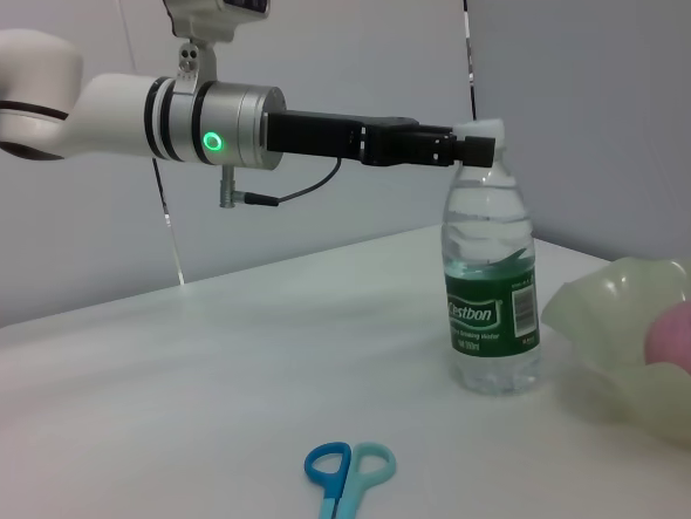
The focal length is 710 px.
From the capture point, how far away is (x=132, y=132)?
18.93 inches

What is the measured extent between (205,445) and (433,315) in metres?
0.246

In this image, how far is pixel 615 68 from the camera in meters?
0.655

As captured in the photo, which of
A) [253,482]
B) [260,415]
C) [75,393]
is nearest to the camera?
[253,482]

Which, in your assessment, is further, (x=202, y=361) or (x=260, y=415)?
(x=202, y=361)

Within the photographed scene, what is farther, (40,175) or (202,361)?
(40,175)

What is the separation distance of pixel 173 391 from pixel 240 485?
0.156 metres

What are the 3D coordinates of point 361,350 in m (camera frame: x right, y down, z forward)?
(0.013, 0.075, 0.576)

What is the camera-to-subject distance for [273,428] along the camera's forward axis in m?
0.474

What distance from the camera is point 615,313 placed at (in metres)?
0.497

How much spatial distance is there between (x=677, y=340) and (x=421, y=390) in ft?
0.545

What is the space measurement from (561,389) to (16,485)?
1.167 ft

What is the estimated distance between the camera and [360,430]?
0.456m

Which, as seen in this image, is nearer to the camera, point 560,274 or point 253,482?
point 253,482

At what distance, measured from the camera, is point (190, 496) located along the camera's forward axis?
0.411 metres

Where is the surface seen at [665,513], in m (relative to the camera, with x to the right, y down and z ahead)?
(0.154, 0.122, 0.343)

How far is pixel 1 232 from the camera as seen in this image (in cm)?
76.2

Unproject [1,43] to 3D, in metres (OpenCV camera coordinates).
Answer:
(-0.235, -0.147, 0.491)

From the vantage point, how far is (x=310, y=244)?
0.887m

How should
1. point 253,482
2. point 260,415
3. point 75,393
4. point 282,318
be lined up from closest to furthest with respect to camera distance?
point 253,482, point 260,415, point 75,393, point 282,318

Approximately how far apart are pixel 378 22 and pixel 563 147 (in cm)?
26.3

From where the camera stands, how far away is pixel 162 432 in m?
0.490

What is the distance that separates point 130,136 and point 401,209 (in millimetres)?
482
